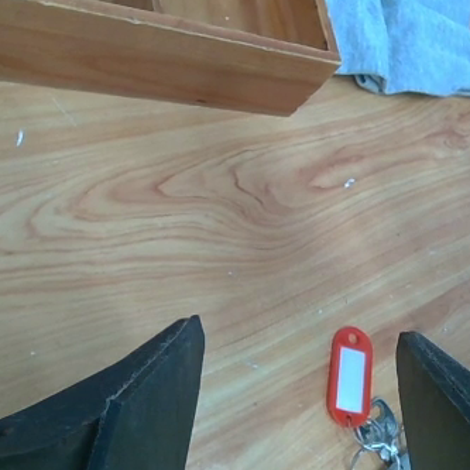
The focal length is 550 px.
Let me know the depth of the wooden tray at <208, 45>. 22.6 cm
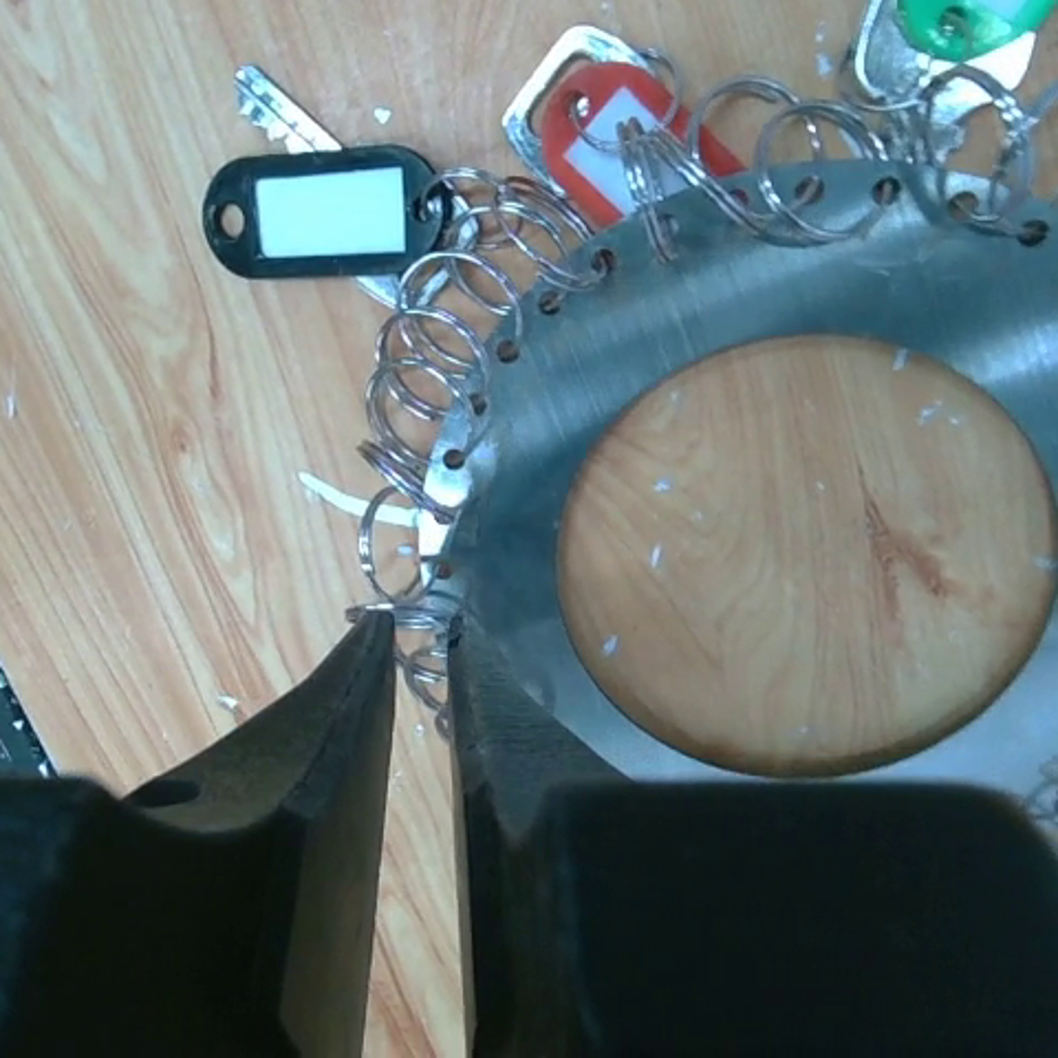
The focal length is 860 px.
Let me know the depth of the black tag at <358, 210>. 15.5 cm
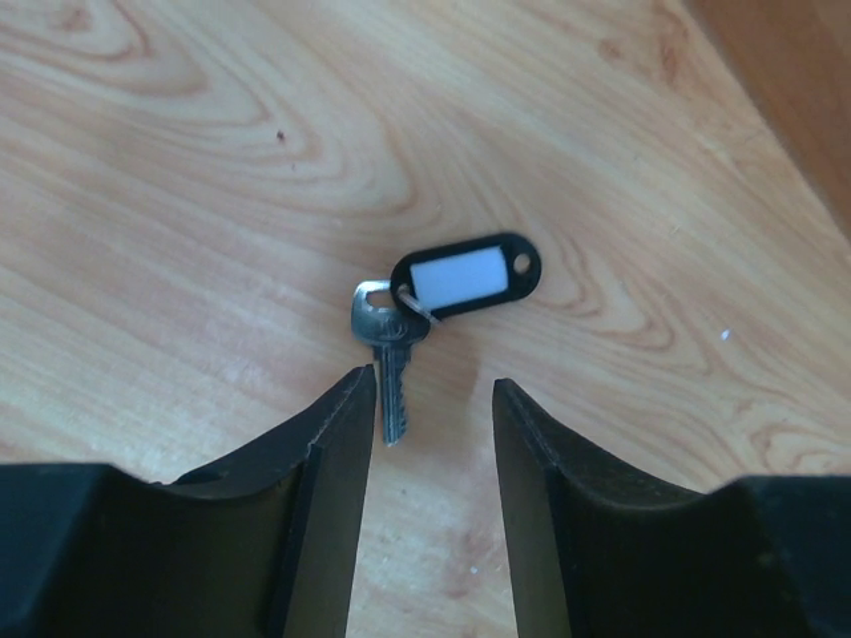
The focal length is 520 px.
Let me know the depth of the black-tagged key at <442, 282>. 16.0 cm
